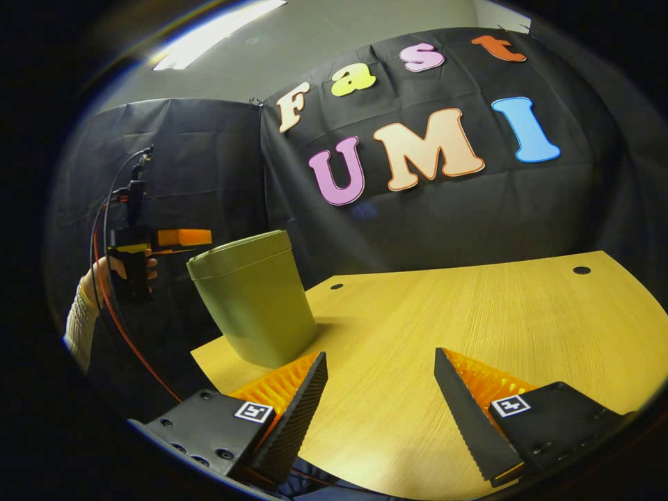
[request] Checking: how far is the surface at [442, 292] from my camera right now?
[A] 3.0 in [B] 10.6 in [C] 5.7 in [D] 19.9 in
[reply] [D] 19.9 in
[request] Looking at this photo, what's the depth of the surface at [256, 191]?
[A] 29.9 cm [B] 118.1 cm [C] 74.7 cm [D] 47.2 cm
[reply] [B] 118.1 cm
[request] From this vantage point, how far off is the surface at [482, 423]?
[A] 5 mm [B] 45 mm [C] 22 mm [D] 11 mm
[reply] [B] 45 mm
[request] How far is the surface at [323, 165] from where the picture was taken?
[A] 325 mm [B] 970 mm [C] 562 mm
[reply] [B] 970 mm
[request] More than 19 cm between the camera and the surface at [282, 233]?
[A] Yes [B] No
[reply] [A] Yes
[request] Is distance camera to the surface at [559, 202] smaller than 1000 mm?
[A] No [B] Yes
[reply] [B] Yes
